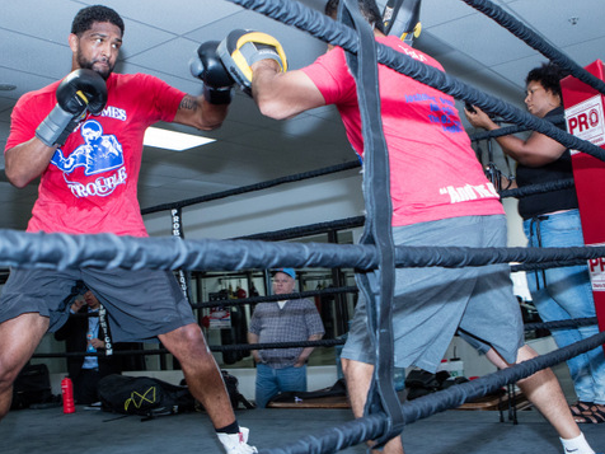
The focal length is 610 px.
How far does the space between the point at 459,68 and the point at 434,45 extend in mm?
587

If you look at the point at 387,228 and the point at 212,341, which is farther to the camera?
the point at 212,341

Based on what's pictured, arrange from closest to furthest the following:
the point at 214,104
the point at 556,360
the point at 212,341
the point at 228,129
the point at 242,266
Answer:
the point at 242,266, the point at 556,360, the point at 214,104, the point at 228,129, the point at 212,341

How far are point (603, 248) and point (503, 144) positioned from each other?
881 mm

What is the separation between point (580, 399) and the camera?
215 cm

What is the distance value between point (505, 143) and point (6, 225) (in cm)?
906

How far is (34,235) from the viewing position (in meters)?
0.44

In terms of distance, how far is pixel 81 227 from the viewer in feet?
5.59

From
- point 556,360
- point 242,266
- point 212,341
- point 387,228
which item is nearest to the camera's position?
point 242,266

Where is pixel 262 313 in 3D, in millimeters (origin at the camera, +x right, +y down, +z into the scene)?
(-274, 591, 4167)

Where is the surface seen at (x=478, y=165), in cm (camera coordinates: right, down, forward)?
(40, -14, 138)

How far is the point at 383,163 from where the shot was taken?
760 mm

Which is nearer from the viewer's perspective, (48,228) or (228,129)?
(48,228)

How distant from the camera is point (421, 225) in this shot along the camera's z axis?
1.23 metres

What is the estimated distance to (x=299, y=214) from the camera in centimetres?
846

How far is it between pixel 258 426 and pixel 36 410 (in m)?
2.01

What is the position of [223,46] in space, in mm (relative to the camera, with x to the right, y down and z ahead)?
(-136, -309, 1067)

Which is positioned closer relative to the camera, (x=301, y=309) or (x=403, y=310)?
(x=403, y=310)

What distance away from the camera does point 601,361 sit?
207cm

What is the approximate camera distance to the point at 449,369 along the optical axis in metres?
5.22

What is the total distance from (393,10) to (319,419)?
1700 millimetres

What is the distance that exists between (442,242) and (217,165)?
6.33m

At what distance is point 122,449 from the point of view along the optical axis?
2157 millimetres
